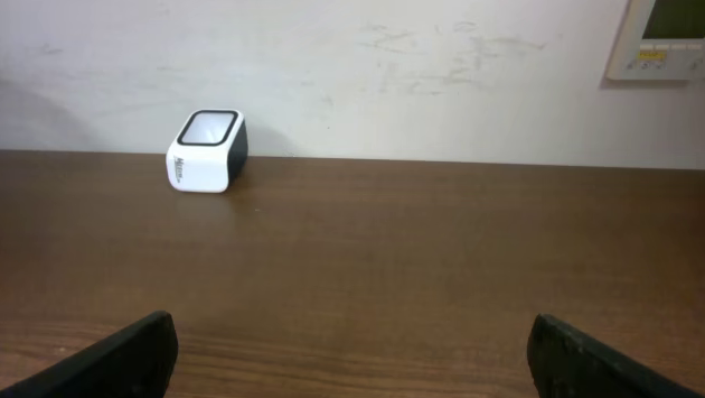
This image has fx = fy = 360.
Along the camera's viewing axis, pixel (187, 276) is 369 millimeters out.
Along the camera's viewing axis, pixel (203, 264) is 387 millimeters out.
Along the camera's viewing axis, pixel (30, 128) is 660 millimeters out.
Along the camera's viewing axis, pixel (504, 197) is 513 millimeters out.
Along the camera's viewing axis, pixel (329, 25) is 535 millimeters out.
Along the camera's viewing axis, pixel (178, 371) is 275 millimeters out.
